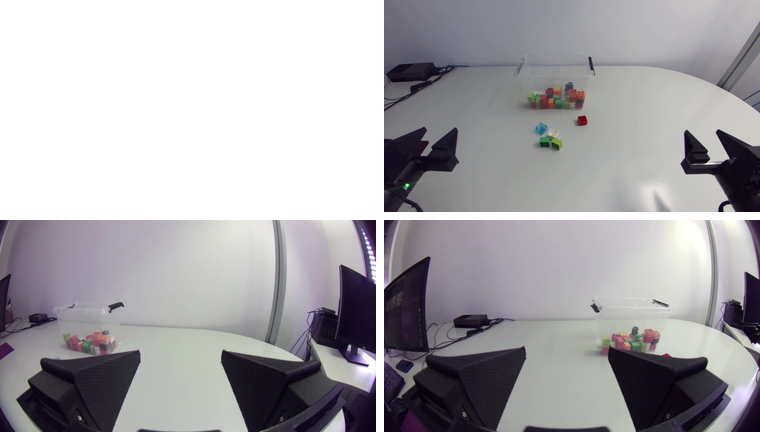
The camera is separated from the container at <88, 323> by 36.5 centimeters.
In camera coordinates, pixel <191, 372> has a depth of 38.9 centimeters.
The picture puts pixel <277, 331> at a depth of 59.7 centimeters.
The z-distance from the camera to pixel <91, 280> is 71.7 centimeters.
